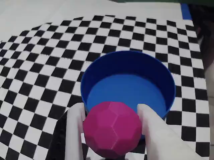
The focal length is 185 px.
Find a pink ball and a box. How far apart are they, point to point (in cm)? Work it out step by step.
Pink ball: pixel (112, 129), depth ~ 9.4 cm
Box: pixel (129, 80), depth ~ 24.5 cm
Offset across the image ~ 3.0 cm
Depth offset = 24.5 - 9.4 = 15.1 cm
Straight-line distance = sqrt(offset across the image**2 + depth offset**2) = sqrt(3.0**2 + 15.1**2) = 15.4 cm
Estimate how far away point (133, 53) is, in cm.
22.4
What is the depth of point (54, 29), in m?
0.32
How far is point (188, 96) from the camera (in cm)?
23.2
